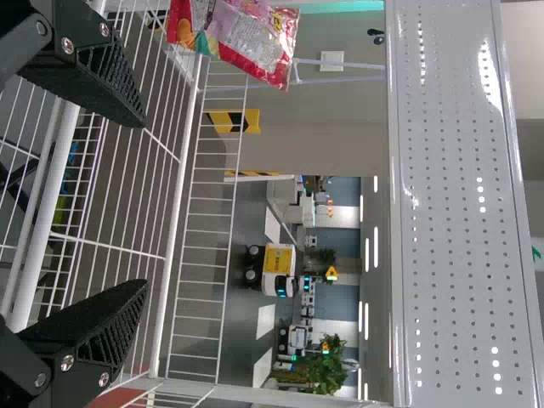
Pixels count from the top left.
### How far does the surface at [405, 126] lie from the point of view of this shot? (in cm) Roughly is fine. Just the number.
54

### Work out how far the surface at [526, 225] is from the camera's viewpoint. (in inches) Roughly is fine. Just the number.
19

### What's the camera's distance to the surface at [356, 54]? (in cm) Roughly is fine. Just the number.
174

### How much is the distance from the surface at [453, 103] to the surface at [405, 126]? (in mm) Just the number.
88

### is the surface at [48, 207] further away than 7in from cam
yes

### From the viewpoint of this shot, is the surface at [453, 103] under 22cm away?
no

